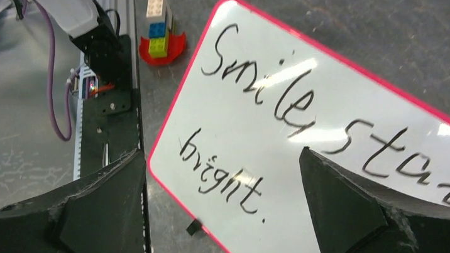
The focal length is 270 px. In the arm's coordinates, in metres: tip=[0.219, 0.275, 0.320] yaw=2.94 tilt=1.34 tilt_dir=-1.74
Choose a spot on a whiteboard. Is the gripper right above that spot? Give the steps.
Whiteboard: at (305, 99)
Spot straight below the gripper: (242, 214)
Error right in the image: about 0.077 m
Error up in the image: about 0.104 m
Image right, in the arm's axes = (cos(yaw), sin(yaw)) = (cos(2.94), sin(2.94)) = (-0.980, 0.200)
Image up, in the arm's axes = (-sin(yaw), cos(yaw)) = (-0.200, -0.980)
Move = error right * image right + error up * image up = 0.077 * (-0.980, 0.200) + 0.104 * (-0.200, -0.980) = (-0.096, -0.087) m
Goal = tip + move = (0.219, 0.275) + (-0.096, -0.087) = (0.123, 0.188) m
Distance to move = sqrt((-0.096)^2 + (-0.087)^2) = 0.130 m
Lined up (within 0.02 m)? 0.130 >= 0.02, so no
